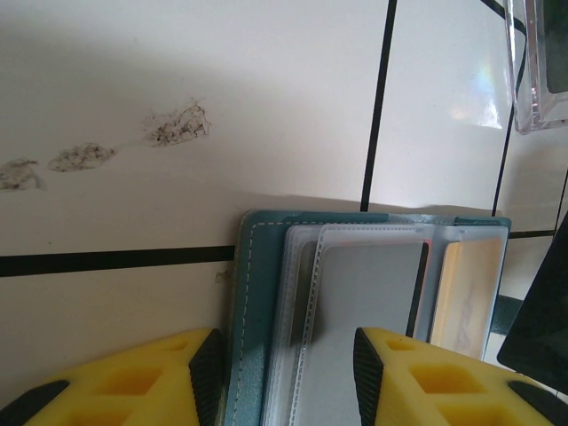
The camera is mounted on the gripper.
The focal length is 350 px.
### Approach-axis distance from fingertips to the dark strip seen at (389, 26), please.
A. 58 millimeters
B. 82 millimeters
A

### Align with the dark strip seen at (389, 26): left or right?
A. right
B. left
A

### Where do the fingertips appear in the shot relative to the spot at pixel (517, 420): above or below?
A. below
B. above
B

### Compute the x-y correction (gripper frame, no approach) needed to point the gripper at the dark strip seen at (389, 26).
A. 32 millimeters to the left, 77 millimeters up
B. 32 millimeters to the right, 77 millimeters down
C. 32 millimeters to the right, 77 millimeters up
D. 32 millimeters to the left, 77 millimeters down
C

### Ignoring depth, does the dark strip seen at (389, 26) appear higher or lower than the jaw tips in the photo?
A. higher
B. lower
A

